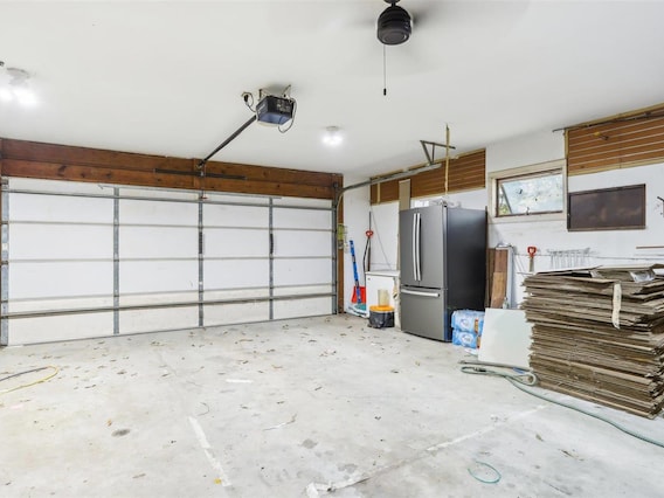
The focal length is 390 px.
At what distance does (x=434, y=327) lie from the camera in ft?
17.9

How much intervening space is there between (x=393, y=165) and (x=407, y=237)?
1913 millimetres

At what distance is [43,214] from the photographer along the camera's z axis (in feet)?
18.6

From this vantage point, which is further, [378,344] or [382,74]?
[378,344]

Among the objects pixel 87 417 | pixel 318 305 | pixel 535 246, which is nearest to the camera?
pixel 87 417

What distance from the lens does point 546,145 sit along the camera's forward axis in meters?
5.05

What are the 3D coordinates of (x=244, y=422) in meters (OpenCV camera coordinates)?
(-0.67, 1.34, 2.98)

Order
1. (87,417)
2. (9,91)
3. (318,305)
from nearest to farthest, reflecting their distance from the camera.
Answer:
(87,417) → (9,91) → (318,305)

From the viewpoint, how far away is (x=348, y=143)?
5.68 metres

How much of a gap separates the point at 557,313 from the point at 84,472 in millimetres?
3847

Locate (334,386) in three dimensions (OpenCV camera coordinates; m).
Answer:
(0.03, 1.33, 3.73)

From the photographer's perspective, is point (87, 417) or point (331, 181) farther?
point (331, 181)

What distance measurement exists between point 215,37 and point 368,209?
5868mm

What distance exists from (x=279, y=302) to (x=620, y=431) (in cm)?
555

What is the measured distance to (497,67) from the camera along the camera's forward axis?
10.7ft

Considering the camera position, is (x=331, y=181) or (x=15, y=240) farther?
(x=331, y=181)

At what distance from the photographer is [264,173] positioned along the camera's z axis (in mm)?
7239

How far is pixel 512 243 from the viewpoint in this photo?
18.0 ft

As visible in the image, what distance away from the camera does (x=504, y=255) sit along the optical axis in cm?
553

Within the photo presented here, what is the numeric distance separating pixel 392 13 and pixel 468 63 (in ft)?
3.84

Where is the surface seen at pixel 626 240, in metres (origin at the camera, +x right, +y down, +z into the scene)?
(3.29, -0.10, 4.28)

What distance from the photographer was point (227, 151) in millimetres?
6196

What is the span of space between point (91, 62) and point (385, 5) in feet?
7.97
